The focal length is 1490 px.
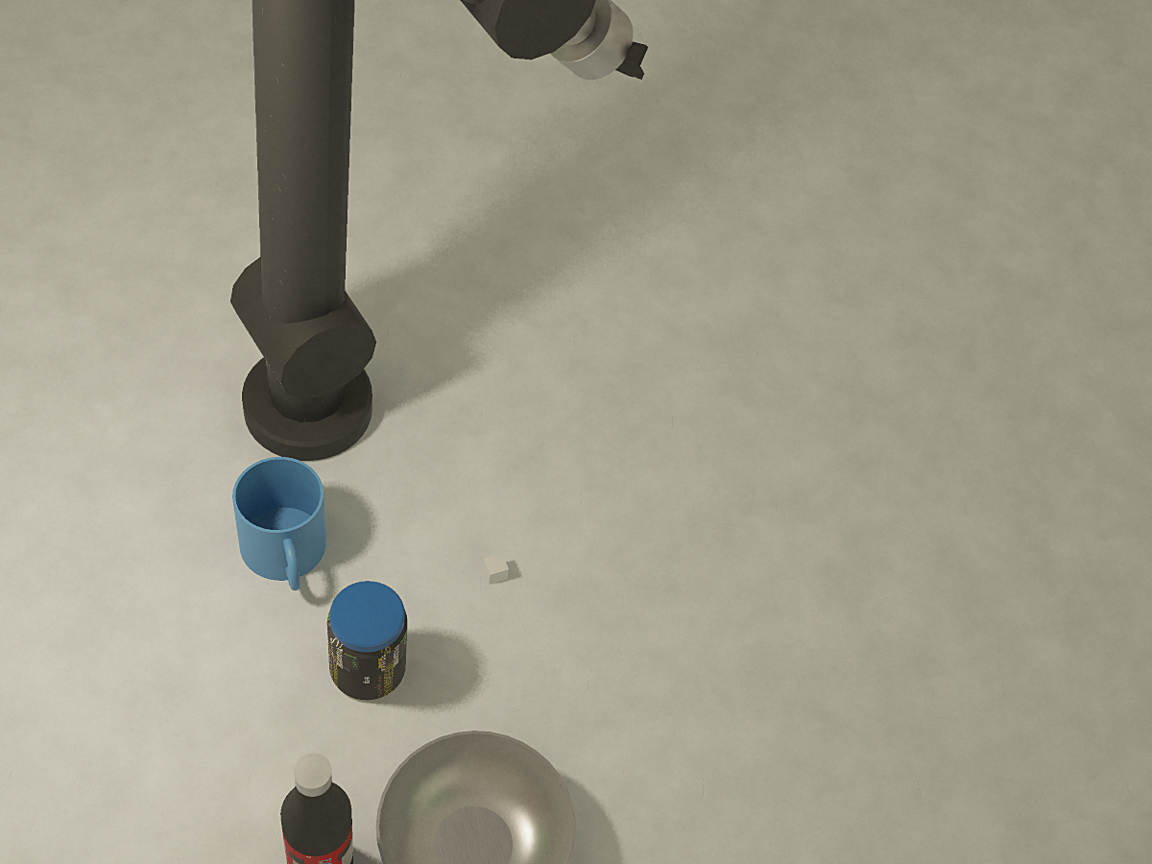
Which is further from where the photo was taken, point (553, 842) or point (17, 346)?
point (17, 346)

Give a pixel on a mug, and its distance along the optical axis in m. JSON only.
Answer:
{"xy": [280, 507], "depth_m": 1.594}

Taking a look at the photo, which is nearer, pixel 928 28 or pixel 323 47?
pixel 323 47

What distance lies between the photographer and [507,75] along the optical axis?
202.2cm

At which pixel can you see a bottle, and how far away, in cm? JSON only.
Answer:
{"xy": [317, 816], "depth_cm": 123.4}

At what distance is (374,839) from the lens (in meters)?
1.406

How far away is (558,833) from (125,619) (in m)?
0.488

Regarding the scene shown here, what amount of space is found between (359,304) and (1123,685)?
37.64 inches

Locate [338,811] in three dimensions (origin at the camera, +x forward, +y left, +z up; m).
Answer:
(1.251, 0.199, -0.318)

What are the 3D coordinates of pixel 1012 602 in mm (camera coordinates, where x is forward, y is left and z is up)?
(1634, -477, -186)

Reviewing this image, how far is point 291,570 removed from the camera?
58.10 inches

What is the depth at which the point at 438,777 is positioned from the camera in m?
1.427

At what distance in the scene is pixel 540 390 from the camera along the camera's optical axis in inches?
67.98

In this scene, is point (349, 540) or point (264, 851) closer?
point (264, 851)

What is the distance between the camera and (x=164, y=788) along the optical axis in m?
1.411

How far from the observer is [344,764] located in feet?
4.738

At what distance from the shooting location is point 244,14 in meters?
2.033

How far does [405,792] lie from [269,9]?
2.345ft

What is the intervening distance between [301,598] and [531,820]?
1.093 ft
